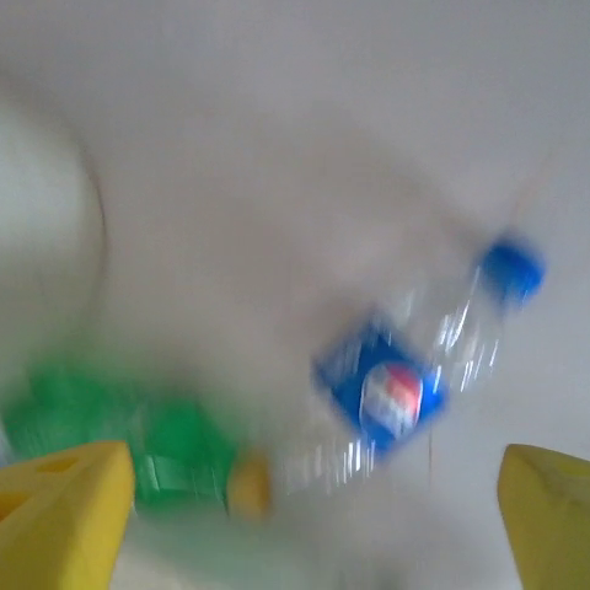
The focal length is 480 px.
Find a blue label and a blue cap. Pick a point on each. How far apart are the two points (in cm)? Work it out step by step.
Blue label: pixel (384, 390), depth: about 20.7 cm
Blue cap: pixel (513, 269), depth: about 23.6 cm
Difference across the image: about 8.6 cm
Depth difference = 23.6 - 20.7 = 2.9 cm
Distance = sqrt(difference across the image^2 + depth difference^2) = sqrt(8.6^2 + 2.9^2) = 9.1 cm
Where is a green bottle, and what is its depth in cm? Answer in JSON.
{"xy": [187, 464], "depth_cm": 24.5}
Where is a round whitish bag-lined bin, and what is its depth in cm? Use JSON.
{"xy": [10, 214], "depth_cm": 24.6}
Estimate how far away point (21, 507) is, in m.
0.067
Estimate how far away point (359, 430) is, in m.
0.211
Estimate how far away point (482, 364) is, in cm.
25.0
